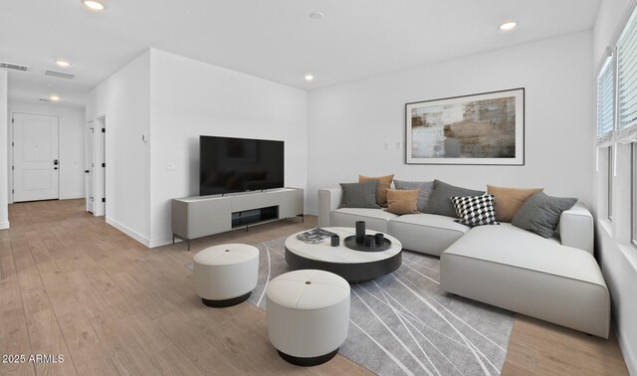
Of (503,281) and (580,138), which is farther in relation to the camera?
(580,138)

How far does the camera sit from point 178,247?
3.93 metres

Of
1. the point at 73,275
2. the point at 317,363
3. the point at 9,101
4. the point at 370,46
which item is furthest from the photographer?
the point at 9,101

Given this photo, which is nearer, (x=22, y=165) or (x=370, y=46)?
(x=370, y=46)

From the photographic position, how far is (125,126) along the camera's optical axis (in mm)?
4465

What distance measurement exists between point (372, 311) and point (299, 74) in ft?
13.0

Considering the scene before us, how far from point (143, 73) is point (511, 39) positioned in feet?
15.1

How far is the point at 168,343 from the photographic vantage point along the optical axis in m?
1.88

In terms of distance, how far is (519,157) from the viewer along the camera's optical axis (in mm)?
3756

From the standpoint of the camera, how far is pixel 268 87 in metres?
5.32

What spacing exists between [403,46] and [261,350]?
3.67 metres

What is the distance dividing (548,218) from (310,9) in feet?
9.97

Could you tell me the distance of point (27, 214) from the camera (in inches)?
237

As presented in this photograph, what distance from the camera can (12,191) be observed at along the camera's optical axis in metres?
7.36

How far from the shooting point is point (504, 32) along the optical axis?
3.33 m

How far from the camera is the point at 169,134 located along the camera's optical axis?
13.3ft

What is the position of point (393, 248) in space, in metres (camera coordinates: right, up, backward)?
(0.71, -0.57, -2.83)

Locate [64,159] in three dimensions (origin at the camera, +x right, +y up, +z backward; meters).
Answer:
(-6.85, 0.76, -8.05)

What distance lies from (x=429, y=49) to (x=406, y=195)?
191cm

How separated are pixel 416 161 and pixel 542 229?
2040 mm

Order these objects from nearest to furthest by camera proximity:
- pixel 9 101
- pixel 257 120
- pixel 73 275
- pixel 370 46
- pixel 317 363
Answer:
pixel 317 363 < pixel 73 275 < pixel 370 46 < pixel 257 120 < pixel 9 101

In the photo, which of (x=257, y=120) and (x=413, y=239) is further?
(x=257, y=120)

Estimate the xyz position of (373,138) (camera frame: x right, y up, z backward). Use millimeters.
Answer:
(947, 845, -5129)
